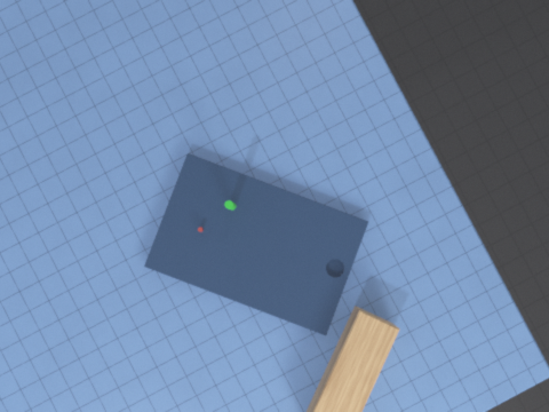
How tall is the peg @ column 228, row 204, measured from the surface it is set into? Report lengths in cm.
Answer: 5
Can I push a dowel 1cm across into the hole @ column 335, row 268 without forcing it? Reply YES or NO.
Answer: YES
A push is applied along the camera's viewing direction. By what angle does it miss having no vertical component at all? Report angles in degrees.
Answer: 88
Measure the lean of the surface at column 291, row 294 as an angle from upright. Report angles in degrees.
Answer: 90
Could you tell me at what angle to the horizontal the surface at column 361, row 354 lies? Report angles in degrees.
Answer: 0
